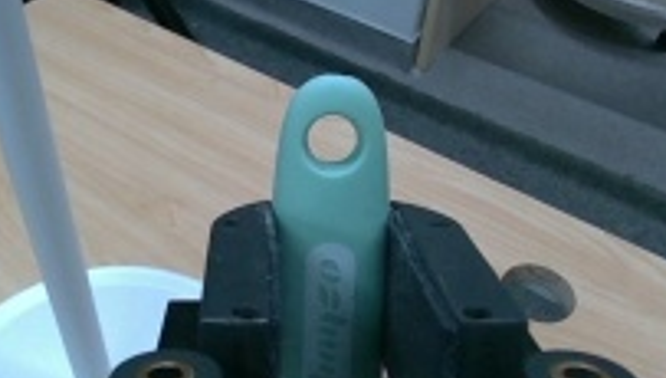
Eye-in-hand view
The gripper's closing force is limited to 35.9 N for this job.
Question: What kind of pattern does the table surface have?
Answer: It has a light wood-grain pattern.

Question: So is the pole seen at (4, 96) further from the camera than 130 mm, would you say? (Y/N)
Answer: Y.

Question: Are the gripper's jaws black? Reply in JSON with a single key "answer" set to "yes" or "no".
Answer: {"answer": "yes"}

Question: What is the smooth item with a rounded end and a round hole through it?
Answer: It is the handle of a utensil.

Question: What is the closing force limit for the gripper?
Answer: 35.9 N

